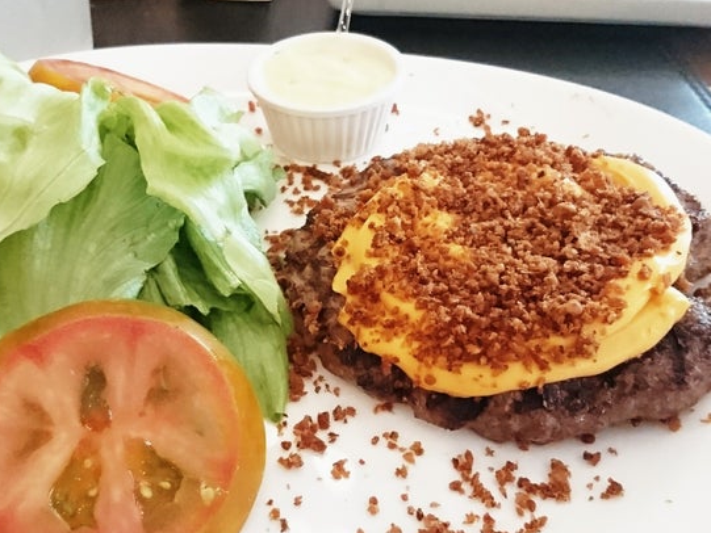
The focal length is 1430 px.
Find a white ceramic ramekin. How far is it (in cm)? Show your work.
Pixel: (326, 93)
Endpoints: (259, 104), (400, 80)
Size in the image = sqrt((400 - 259)**2 + (104 - 80)**2) = 143 px
Real size ~ 5.0 cm
Distance from the camera = focal length * real size / size in the image = 1430 * 5.0 / 143 = 50.0 cm
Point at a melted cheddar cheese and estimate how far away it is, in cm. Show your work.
Pixel: (538, 352)
Endpoints: (333, 286), (685, 297)
Size in the image = sqrt((685 - 333)**2 + (297 - 286)**2) = 352 px
Real size ~ 9.8 cm
Distance from the camera = focal length * real size / size in the image = 1430 * 9.8 / 352 = 39.8 cm
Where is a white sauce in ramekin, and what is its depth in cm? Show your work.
Pixel: (327, 71)
Endpoints: (263, 75), (396, 66)
Size in the image = sqrt((396 - 263)**2 + (75 - 66)**2) = 133 px
Real size ~ 4.7 cm
Distance from the camera = focal length * real size / size in the image = 1430 * 4.7 / 133 = 50.5 cm
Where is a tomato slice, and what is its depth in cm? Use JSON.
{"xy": [103, 453], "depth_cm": 36.6}
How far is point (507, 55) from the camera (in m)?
0.57
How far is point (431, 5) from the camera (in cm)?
57.3
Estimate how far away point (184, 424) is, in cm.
37.2
